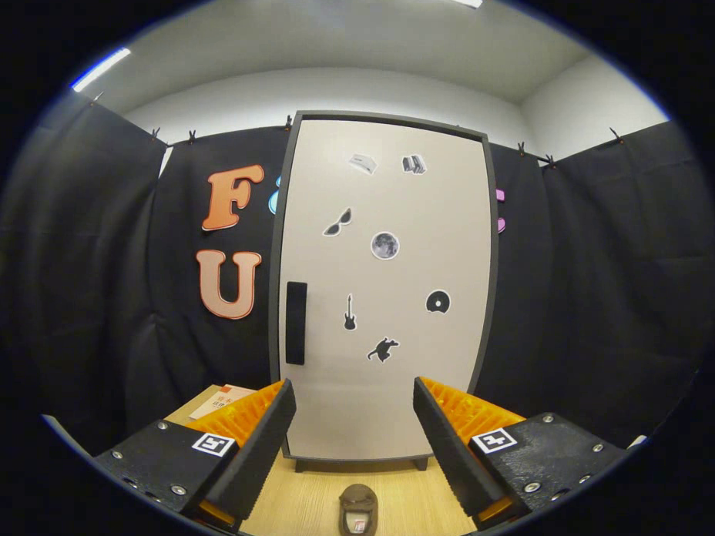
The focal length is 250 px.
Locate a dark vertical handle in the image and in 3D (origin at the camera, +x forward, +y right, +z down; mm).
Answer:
[296,322], at (346, -88, 89)

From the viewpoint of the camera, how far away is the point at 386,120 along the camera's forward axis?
1.195 ft

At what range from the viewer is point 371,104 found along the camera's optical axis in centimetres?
109.0

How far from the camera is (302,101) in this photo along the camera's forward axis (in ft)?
3.42

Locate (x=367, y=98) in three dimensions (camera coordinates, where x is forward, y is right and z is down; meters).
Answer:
(1.092, 0.059, -1.072)

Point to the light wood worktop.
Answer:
(307, 507)

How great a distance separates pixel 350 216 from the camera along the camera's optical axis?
0.36 metres

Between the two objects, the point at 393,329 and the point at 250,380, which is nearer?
the point at 393,329

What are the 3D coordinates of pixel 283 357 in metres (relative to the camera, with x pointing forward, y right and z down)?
(0.357, -0.114, 0.159)

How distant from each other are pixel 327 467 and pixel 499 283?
105.9 centimetres

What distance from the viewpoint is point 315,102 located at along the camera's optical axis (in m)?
1.05

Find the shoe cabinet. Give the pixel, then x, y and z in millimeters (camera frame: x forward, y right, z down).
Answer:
(383, 299), at (364, 38, 52)

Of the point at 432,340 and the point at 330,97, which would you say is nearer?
the point at 432,340

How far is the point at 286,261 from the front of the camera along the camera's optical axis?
357 mm

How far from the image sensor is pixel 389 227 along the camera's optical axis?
0.36m

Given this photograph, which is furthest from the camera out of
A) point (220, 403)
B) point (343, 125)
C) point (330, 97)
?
point (330, 97)

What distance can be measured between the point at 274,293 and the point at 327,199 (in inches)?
7.00

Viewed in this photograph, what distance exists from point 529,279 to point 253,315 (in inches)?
49.49

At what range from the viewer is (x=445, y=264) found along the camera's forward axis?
0.37 metres

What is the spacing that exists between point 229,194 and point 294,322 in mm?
851
